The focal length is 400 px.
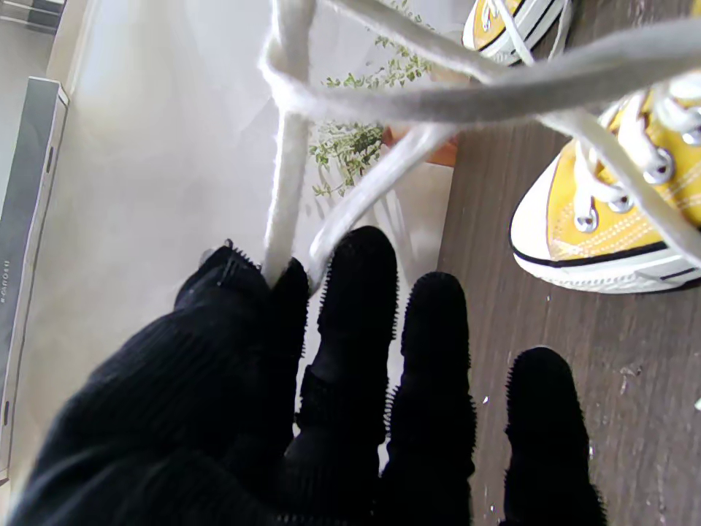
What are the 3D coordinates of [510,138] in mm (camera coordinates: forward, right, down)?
(367, 140, -109)

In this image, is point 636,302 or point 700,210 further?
point 636,302

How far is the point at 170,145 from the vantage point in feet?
1.721

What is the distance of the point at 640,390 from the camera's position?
0.166 m

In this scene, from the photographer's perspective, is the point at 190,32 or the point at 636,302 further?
the point at 190,32

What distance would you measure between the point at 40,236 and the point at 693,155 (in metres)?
0.629

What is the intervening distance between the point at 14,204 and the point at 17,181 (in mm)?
31

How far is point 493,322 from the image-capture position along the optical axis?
0.305 metres

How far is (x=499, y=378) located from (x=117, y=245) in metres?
0.481

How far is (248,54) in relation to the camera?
54.6 cm

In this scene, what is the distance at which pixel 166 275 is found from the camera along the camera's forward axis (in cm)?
51.3

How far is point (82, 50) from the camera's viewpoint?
517mm

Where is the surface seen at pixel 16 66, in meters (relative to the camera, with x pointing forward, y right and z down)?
(0.504, -0.440, -0.259)

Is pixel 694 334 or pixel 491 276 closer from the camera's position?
pixel 694 334

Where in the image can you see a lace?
(282, 204)

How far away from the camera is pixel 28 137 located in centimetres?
49.9

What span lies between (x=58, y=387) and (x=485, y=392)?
1.727 feet

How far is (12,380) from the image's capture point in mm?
482
